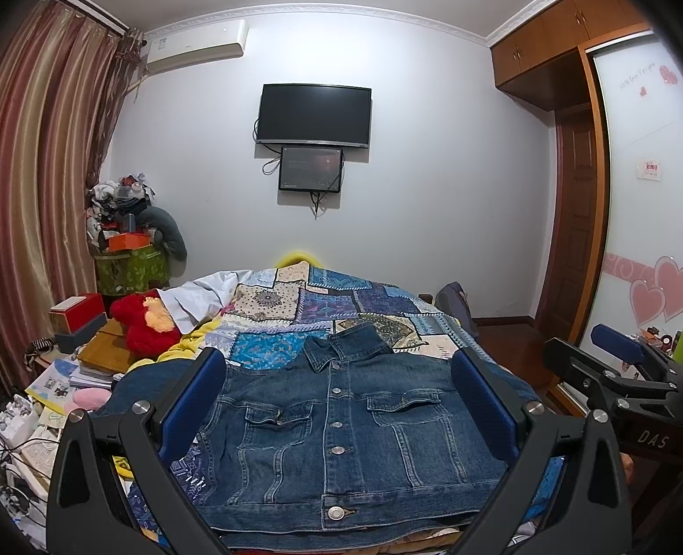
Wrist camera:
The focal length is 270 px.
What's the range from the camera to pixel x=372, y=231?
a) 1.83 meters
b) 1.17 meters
a
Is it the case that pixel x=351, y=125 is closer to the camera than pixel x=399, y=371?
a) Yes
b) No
b
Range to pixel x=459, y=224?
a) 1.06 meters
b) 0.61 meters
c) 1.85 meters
c
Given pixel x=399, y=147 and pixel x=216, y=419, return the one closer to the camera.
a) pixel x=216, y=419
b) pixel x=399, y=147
a
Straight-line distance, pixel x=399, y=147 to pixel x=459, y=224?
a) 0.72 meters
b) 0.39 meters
a
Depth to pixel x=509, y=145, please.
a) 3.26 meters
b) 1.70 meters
b
